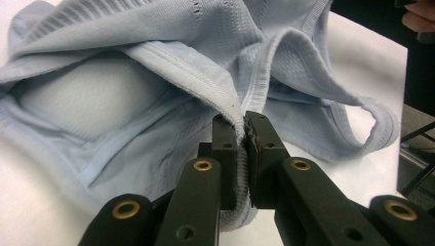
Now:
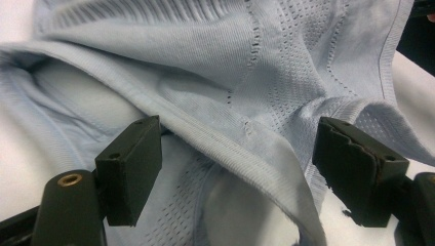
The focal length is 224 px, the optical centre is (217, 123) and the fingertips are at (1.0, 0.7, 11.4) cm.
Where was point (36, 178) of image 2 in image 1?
[41, 198]
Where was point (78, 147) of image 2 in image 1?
[68, 155]
